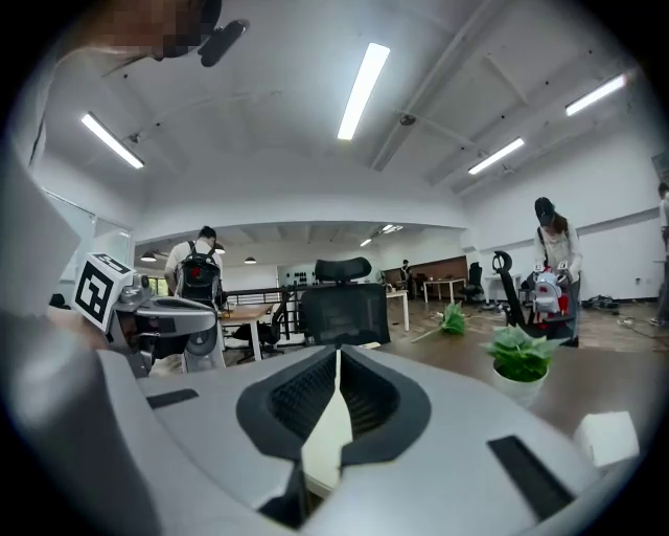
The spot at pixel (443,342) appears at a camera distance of 0.51 metres.
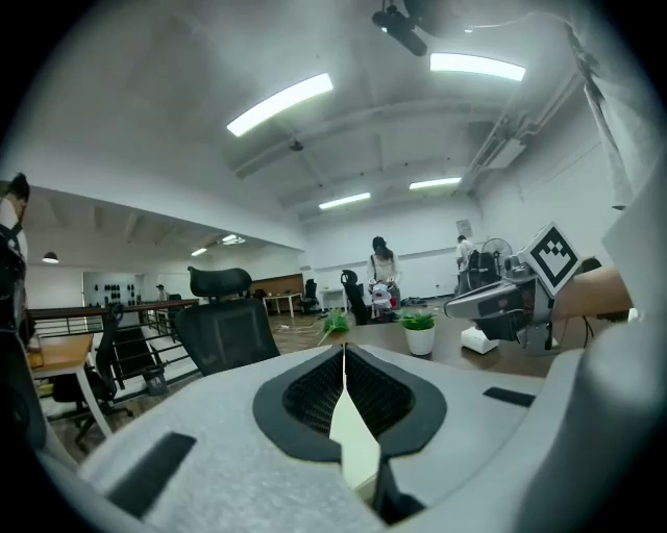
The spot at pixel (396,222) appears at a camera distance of 4.31 metres.
